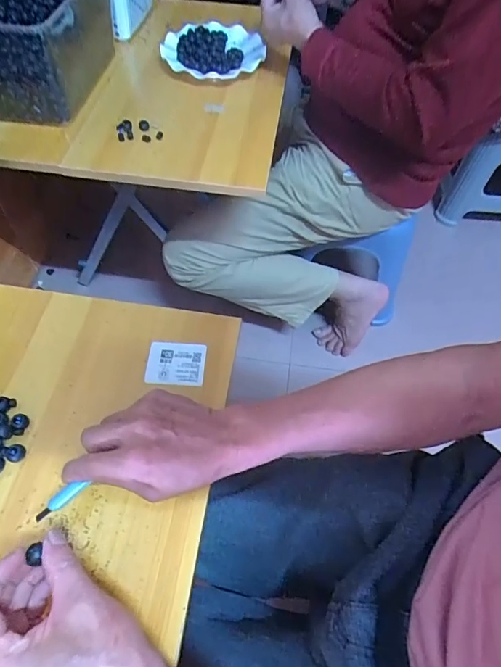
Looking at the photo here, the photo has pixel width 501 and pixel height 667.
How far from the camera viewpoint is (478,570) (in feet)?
1.040

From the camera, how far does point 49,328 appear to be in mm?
463

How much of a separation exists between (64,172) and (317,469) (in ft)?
1.754

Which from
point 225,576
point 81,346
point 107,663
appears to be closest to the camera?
point 107,663

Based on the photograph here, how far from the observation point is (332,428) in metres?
0.378

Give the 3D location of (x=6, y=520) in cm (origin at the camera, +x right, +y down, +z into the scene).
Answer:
(-20.4, 15.7, 36.0)

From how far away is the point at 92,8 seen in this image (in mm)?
715

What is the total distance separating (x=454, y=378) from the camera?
14.33 inches

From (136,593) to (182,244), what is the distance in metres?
0.610

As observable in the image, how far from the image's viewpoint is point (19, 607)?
0.297 meters

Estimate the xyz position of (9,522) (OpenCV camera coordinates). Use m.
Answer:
(-0.202, 0.158, 0.359)

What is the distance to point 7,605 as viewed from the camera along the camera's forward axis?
293 mm

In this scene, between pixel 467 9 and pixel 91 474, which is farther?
pixel 467 9

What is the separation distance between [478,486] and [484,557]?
0.084 metres

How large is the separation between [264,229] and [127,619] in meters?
0.653

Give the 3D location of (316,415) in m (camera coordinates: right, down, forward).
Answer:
(0.058, 0.072, 0.376)

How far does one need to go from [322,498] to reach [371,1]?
742 mm

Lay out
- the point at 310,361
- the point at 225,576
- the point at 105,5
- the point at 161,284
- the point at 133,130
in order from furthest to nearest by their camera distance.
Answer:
the point at 161,284, the point at 310,361, the point at 105,5, the point at 133,130, the point at 225,576

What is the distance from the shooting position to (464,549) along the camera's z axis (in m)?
0.337

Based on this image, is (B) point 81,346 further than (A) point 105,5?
No

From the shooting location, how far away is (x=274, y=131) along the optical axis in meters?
0.797

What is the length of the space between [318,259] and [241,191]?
0.345 metres
